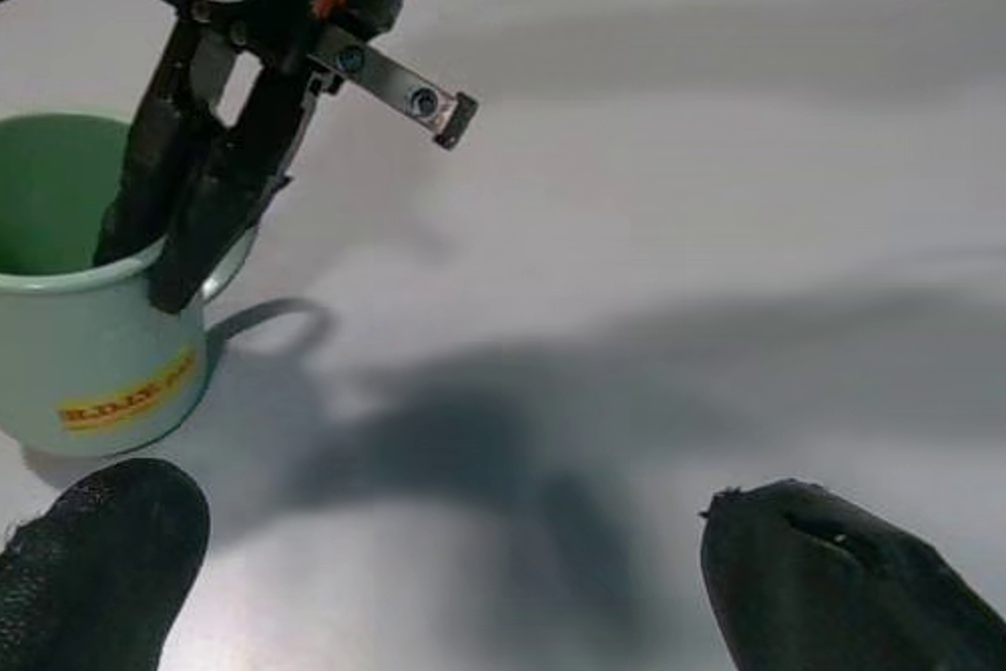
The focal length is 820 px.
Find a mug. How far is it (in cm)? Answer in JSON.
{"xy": [51, 296], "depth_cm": 20.7}
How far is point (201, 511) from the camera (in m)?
0.10
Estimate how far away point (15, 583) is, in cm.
6.8
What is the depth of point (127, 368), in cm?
23.5
